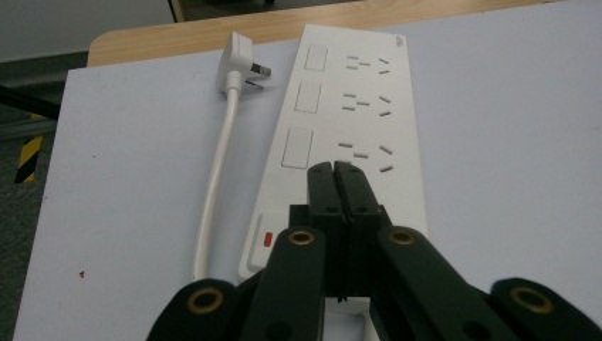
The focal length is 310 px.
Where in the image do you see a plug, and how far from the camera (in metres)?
(237, 60), 0.212 metres

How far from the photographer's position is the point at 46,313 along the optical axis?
0.143 m

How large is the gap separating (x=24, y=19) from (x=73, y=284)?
1381 millimetres

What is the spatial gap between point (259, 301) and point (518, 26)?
393 mm

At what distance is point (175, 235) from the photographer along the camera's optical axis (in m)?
0.168

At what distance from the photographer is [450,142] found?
217 millimetres

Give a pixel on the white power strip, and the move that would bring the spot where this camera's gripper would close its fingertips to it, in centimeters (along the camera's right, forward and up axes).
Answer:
[351, 121], offset (2.1, 7.7, 3.8)

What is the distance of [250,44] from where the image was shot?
0.226m

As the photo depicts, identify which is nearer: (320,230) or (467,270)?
(320,230)

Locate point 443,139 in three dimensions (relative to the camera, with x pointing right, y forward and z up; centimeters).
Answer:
(10.1, 21.9, 2.2)

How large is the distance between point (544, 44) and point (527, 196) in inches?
7.86

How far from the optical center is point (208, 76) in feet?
0.820

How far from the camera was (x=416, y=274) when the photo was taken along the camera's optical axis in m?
0.060

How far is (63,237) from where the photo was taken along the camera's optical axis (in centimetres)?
16.5

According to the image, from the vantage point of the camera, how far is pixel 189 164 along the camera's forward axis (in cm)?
19.7

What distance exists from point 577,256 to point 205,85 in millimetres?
266

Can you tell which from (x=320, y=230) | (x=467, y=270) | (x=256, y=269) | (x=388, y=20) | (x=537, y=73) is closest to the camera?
(x=320, y=230)

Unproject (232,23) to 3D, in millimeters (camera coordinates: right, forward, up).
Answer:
(-76, 339, 163)

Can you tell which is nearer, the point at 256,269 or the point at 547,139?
the point at 256,269
